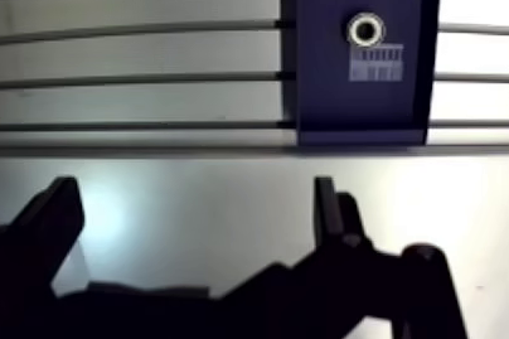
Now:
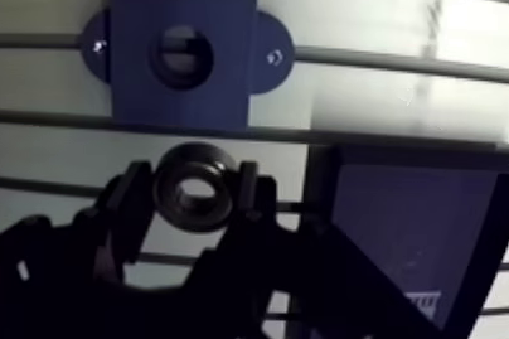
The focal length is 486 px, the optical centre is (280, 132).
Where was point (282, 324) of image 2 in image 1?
[278, 85]
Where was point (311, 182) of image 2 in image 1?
out of view
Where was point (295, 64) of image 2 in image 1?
out of view
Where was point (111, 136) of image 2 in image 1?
out of view
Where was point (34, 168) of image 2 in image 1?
out of view
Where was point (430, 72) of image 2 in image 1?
out of view
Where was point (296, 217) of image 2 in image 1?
out of view
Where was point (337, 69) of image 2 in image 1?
out of view
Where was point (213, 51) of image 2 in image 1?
out of view
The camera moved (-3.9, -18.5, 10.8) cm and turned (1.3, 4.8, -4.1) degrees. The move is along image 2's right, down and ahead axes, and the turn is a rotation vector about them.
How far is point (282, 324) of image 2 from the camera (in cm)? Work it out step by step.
Same point in image 1: (278, 85)
Lens distortion: too large to triangulate
Estimated depth ≈ 35.1 cm
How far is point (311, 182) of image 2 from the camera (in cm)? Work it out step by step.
Same point in image 1: out of view, so can't triangulate
Estimated depth ≈ 30.0 cm
